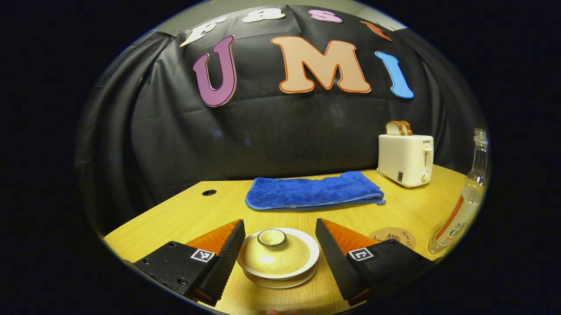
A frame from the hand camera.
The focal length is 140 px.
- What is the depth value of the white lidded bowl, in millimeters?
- 103 mm
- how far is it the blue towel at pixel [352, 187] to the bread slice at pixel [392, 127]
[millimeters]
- 264 mm
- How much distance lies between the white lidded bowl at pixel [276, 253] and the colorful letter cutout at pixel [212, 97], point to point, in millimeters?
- 534 mm
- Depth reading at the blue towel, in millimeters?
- 297 mm
